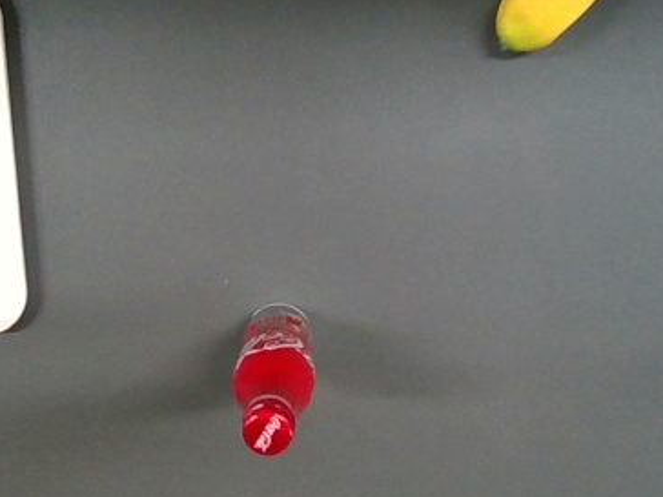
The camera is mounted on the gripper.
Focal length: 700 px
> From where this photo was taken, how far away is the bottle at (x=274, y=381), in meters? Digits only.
0.403
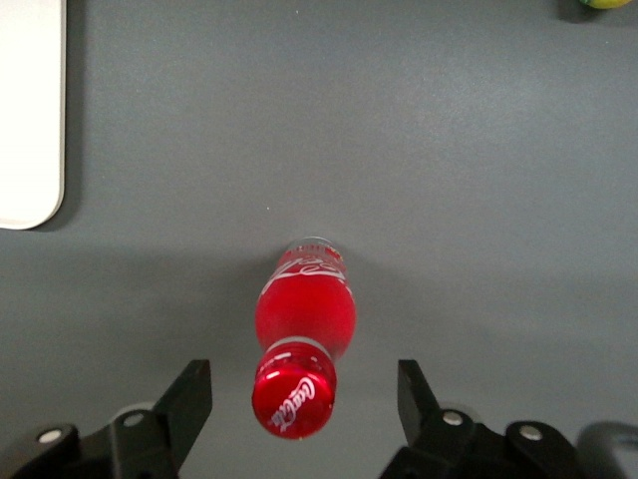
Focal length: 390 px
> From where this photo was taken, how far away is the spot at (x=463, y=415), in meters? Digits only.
0.099
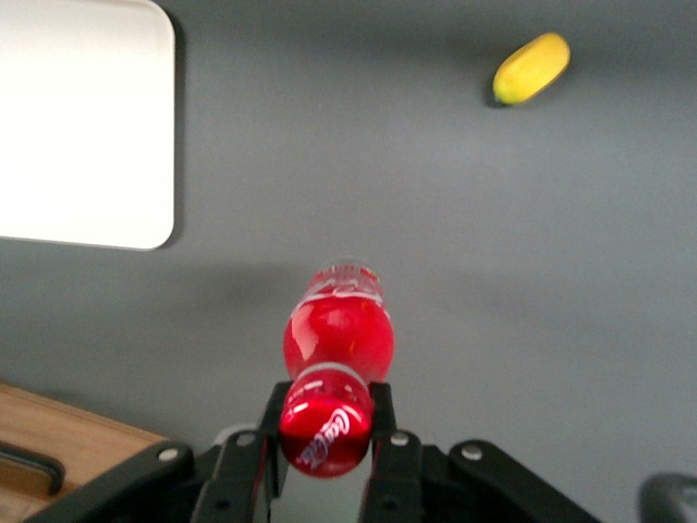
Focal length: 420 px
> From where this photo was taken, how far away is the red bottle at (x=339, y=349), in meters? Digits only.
0.159
